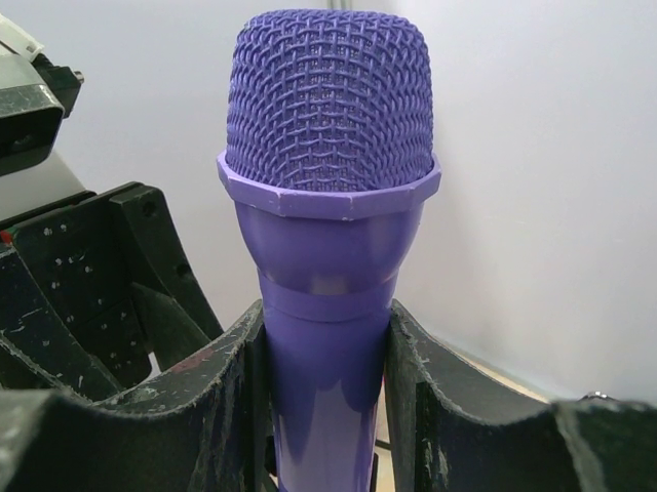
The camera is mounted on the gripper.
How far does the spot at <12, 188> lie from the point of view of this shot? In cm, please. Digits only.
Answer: 18.1
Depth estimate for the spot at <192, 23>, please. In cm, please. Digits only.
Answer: 66.4
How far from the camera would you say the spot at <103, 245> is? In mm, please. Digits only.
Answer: 196
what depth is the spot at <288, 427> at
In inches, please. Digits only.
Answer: 5.1
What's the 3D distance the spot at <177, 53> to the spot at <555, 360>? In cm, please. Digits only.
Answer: 71.0
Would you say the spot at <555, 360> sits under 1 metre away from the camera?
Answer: Yes.
